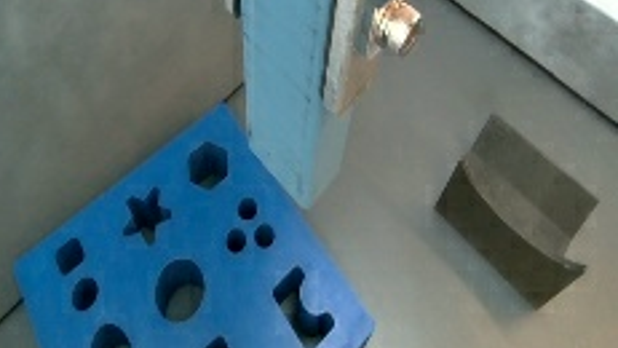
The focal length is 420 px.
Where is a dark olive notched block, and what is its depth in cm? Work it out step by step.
Location: (523, 207)
Edge pixels: (478, 251), (560, 170)
Size in the image = sqrt((560 - 478)**2 + (251 - 170)**2) = 115 px
Real size ~ 11.4 cm
Depth = focal length * real size / size in the image = 420 * 11.4 / 115 = 41.6 cm
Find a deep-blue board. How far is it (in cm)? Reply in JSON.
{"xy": [188, 287], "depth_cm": 41.1}
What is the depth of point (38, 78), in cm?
40.1
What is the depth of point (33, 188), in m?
0.404
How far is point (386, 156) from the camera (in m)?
0.488
